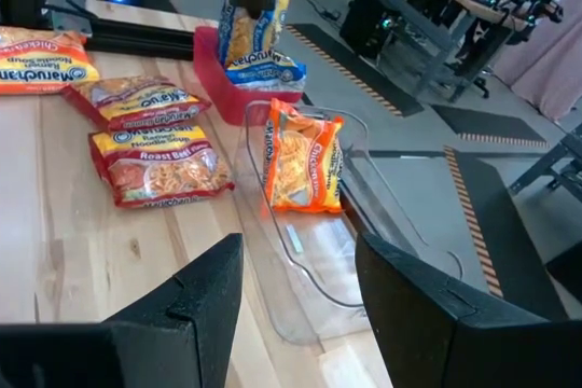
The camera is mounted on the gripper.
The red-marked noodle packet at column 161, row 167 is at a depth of 0.384m.
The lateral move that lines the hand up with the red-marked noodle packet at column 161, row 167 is 0.135m to the left.
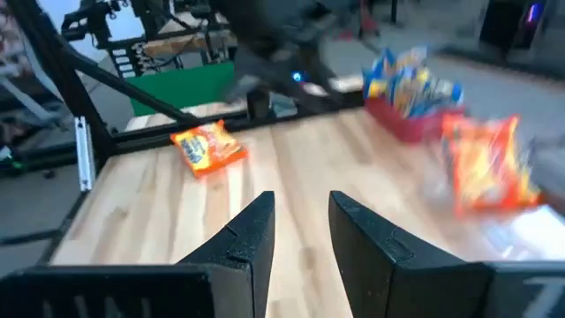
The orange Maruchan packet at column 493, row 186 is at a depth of 0.384m.
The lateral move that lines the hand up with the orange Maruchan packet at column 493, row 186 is 0.275m to the right.
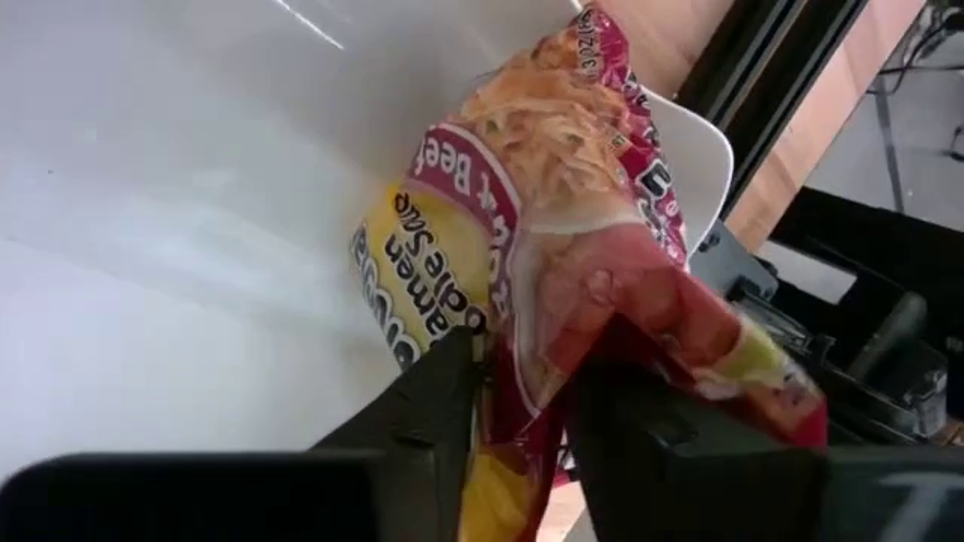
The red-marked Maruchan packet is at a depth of 0.095m.
